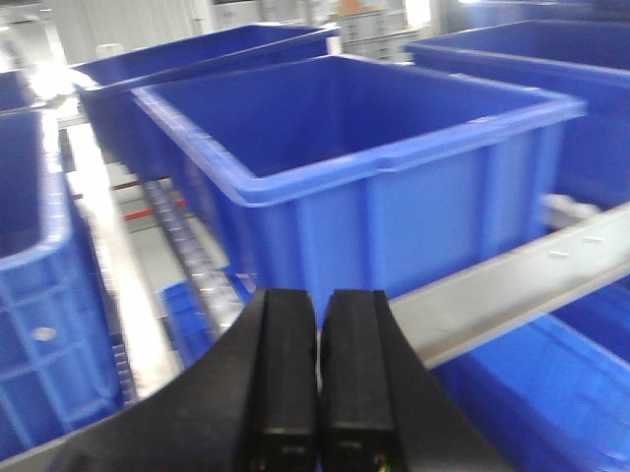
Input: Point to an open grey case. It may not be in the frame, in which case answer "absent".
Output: absent
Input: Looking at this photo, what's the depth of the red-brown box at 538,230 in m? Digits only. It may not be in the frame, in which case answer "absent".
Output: absent
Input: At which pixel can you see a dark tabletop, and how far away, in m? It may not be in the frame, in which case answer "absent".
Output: absent
